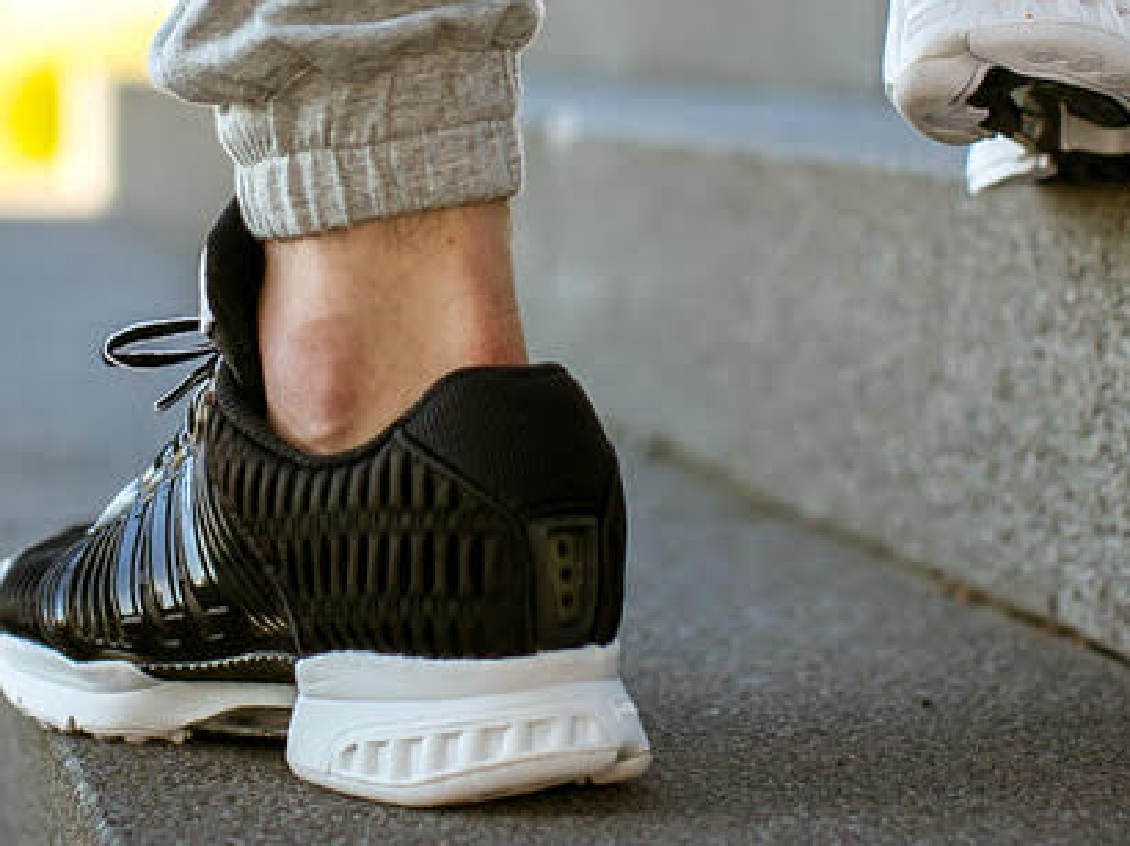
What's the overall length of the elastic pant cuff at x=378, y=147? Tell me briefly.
The longest side of the elastic pant cuff at x=378, y=147 is approximately 7.8 cm.

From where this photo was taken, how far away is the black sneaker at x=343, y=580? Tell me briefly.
The black sneaker at x=343, y=580 lies at roughly 89.8 cm from the camera.

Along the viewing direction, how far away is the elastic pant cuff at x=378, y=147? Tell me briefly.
The camera is separated from the elastic pant cuff at x=378, y=147 by 86.8 cm.

